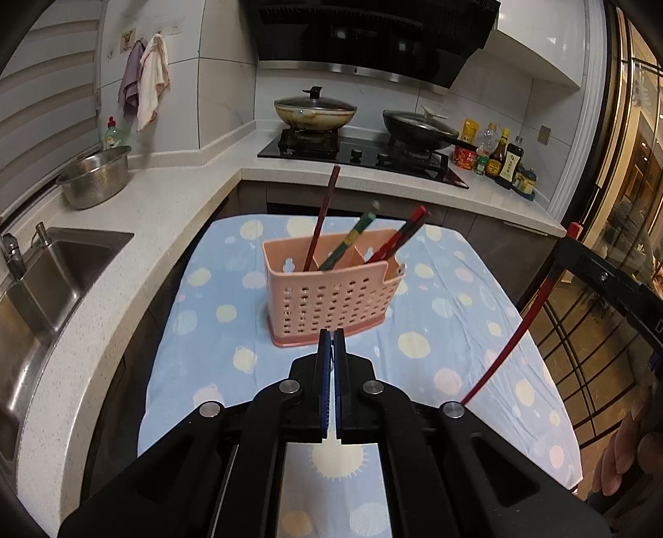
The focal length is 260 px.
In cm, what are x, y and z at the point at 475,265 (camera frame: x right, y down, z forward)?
(36.0, -1.0, 57.3)

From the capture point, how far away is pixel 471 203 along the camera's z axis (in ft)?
2.443

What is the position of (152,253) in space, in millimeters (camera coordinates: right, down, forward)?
(-311, -27, 371)

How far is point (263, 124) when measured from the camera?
1.114 meters

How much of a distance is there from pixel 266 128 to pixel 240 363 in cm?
117.7

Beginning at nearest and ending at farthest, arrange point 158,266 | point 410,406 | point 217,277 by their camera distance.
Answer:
point 410,406 → point 158,266 → point 217,277

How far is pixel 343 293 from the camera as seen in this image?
1.010ft

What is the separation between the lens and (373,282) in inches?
12.42

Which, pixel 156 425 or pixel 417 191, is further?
pixel 417 191

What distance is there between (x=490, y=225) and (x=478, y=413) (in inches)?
28.80

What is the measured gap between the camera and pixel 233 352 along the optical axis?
1.077ft

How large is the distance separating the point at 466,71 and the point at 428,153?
574mm

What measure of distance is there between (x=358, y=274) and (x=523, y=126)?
4.909 feet

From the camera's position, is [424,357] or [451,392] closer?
[451,392]

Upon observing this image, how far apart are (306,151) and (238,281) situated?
0.614m

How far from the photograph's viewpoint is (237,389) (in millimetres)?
290

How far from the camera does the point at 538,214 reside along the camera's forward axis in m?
0.823

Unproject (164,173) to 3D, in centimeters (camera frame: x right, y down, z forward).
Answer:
(-51.9, -29.7, 63.9)

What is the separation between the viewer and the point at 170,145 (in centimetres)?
63.9

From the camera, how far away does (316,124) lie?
0.803 m

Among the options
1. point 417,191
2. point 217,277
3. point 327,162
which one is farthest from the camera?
point 327,162

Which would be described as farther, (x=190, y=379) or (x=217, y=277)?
(x=217, y=277)

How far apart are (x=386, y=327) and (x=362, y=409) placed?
0.342m
